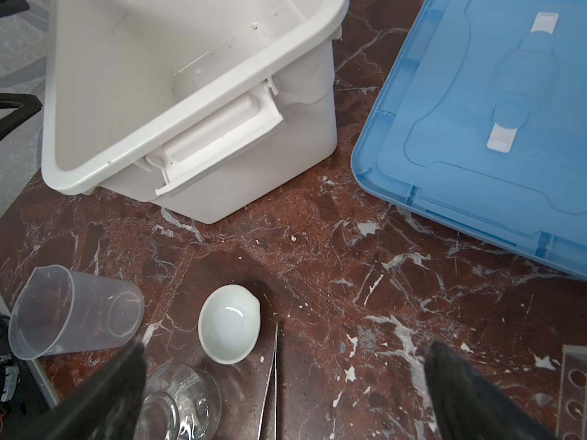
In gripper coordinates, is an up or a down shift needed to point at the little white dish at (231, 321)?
Down.
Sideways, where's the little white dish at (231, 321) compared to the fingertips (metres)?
Left: 0.048m.
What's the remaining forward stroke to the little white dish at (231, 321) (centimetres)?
13.4cm.
